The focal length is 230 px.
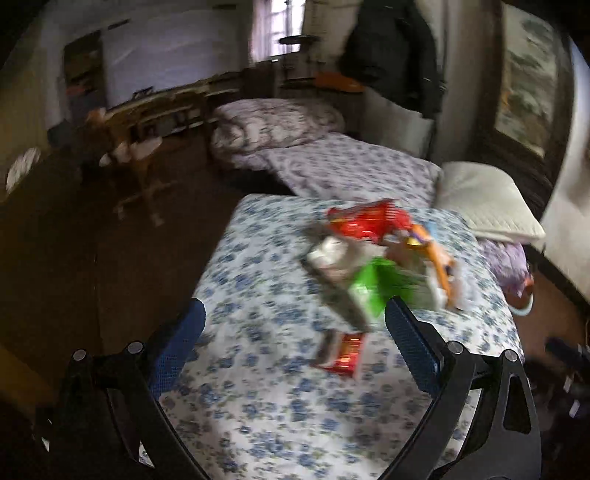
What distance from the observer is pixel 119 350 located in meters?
0.621

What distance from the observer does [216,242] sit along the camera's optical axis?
1.123 meters

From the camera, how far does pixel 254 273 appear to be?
1.012 ft

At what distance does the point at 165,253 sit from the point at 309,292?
101.7 cm

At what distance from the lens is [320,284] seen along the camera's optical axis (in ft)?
0.968

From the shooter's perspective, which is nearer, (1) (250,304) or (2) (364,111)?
(1) (250,304)

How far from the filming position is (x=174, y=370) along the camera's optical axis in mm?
68

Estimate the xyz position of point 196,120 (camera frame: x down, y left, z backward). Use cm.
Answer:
(-166.8, 143.0, -275.2)

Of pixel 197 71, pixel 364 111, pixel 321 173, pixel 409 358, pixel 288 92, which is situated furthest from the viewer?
pixel 197 71

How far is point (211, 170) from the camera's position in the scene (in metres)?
1.777

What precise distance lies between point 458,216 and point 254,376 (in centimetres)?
50.2

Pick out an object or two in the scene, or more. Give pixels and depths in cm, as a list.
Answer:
- trash [380,266]: 23.5 cm
- green-and-white packet [372,292]: 23.4 cm
- orange strip [437,259]: 23.2 cm
- folded quilt [273,126]: 115.4 cm
- bed sheet [266,295]: 28.0 cm
- pillow [486,207]: 49.0 cm

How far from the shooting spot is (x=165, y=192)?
1.483 m

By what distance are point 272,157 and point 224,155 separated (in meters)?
0.447

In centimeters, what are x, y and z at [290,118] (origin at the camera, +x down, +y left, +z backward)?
(-70.3, 3.0, -122.8)

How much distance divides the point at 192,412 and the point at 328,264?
0.793ft

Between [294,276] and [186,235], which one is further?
[186,235]

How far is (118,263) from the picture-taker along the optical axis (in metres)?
0.955
